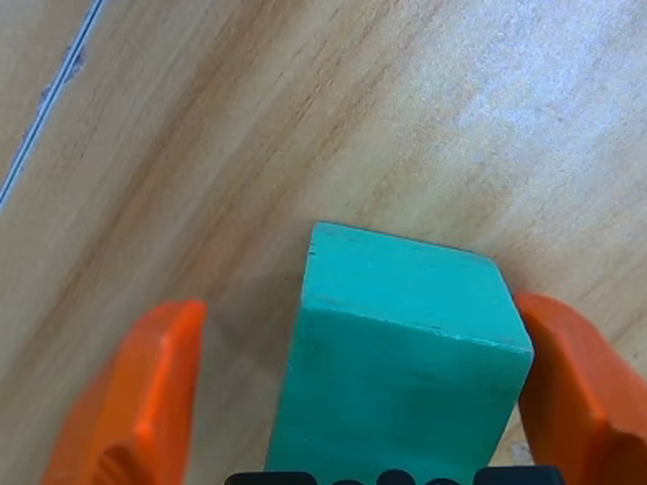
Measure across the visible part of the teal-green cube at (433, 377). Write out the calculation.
True size ≈ 3.9 cm
Edge pixels: (290, 350), (517, 394)
Size in the image = sqrt((517 - 290)^2 + (394 - 350)^2) = 231 px
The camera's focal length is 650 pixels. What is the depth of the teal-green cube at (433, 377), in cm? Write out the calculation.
Distance = focal length * true size / size in the image = 650 * 3.9 / 231 = 11.0 cm
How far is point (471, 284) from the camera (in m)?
0.126
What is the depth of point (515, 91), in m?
0.128
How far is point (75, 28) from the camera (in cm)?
12.8
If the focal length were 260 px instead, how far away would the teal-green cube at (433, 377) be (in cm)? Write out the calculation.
Distance = focal length * true size / size in the image = 260 * 3.9 / 231 = 4.4 cm
